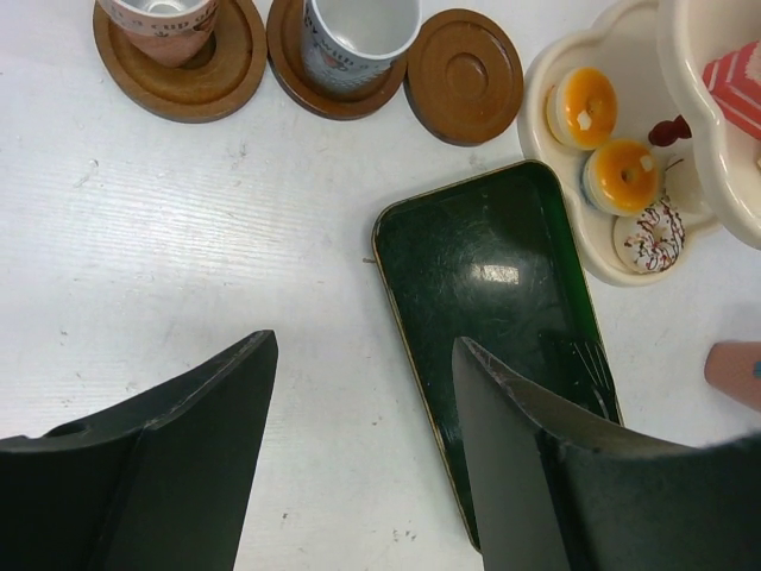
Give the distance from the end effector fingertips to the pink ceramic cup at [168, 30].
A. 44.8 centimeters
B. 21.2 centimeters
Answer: B. 21.2 centimeters
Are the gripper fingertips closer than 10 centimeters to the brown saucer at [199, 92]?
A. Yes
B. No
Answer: B. No
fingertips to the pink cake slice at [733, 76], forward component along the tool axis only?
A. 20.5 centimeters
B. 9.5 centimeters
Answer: A. 20.5 centimeters
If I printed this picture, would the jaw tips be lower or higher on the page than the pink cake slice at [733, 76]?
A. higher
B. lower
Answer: B. lower
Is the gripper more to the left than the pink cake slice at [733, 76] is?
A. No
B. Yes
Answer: B. Yes
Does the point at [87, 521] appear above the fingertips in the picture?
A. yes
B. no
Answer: B. no
